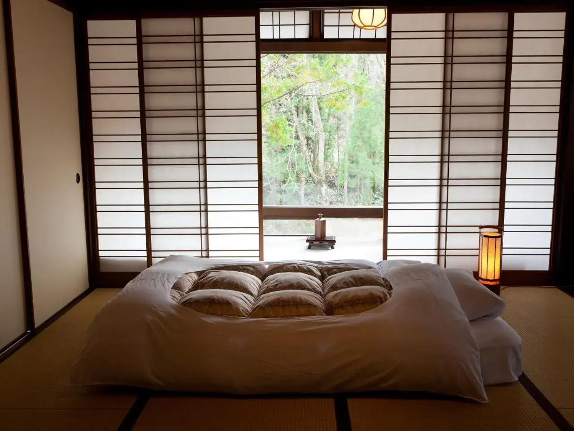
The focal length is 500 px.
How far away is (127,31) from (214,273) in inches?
106

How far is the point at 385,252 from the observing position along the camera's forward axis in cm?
471

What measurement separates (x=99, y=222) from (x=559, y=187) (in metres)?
4.28

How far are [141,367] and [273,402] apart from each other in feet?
2.23

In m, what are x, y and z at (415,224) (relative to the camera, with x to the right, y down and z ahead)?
(1.22, 0.08, 4.74)

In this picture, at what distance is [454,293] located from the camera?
9.03 ft

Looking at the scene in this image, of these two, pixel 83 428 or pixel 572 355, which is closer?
pixel 83 428

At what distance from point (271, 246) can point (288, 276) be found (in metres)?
3.84

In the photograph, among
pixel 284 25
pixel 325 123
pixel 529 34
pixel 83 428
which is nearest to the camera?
pixel 83 428

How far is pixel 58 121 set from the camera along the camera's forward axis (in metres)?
4.09

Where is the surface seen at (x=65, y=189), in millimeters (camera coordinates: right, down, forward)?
(-1853, -215, 4199)

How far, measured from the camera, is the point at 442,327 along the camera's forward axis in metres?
2.49

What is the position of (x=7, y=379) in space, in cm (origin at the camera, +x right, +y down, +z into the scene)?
(-160, 93, 287)

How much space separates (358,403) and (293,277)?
83 cm

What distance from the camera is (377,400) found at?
252cm

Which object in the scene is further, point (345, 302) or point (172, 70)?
point (172, 70)

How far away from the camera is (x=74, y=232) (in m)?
4.38

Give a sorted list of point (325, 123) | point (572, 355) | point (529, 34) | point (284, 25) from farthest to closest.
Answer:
point (325, 123), point (284, 25), point (529, 34), point (572, 355)

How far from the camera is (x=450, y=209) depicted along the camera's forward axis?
4691 mm

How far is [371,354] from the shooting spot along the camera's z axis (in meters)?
2.43

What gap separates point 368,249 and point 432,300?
13.7 feet

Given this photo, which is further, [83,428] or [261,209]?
[261,209]

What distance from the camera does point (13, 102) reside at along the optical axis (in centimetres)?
341
